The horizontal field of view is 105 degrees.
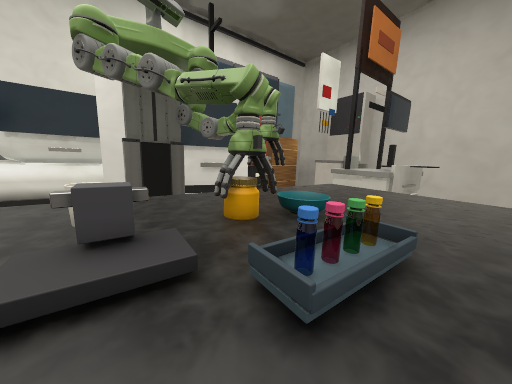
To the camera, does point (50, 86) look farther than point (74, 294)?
Yes

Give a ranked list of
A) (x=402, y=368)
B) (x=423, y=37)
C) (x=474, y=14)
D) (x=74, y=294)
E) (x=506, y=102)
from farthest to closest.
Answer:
(x=423, y=37), (x=474, y=14), (x=506, y=102), (x=74, y=294), (x=402, y=368)

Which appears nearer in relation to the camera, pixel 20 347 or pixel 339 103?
pixel 20 347

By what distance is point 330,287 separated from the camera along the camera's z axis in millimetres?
174

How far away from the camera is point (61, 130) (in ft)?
7.231

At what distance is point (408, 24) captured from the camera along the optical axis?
4136 millimetres

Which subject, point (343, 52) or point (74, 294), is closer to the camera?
point (74, 294)

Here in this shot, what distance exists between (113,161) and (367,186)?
2515 mm

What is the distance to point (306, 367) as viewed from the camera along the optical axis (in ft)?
0.474

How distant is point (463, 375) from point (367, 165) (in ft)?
18.408

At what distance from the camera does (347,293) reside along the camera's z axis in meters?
0.203

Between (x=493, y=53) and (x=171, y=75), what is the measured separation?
5.322m

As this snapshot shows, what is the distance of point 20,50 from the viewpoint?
9.984 ft

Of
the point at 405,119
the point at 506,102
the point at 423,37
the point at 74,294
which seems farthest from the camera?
the point at 423,37

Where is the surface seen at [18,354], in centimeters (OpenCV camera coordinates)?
(-17.7, 12.1, 14.7)

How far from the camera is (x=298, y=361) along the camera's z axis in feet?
0.488

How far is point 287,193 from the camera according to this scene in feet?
2.068

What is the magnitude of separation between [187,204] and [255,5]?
5.199 m

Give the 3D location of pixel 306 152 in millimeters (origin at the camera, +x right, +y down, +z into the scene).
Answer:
(1685, -1318, 6587)

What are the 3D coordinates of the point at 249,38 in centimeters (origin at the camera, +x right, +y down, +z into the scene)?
(-16.9, -399.4, 513.8)

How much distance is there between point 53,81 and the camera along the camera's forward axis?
3.289 metres

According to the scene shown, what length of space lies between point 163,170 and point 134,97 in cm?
35.4

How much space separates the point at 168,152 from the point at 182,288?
0.938 meters
